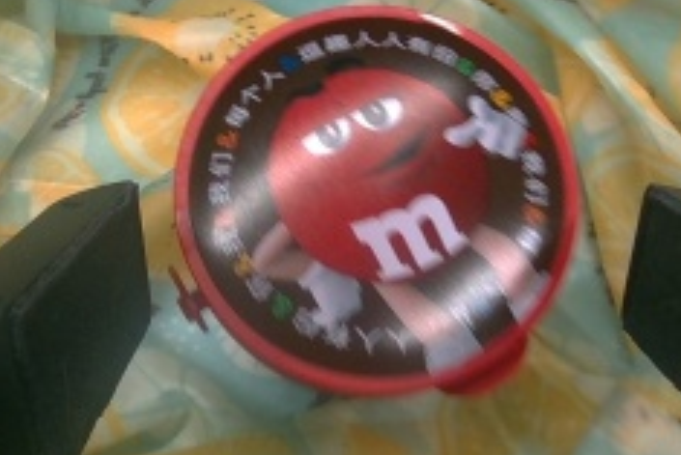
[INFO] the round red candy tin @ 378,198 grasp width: 57 mm
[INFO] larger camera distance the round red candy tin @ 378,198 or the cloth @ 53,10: The cloth
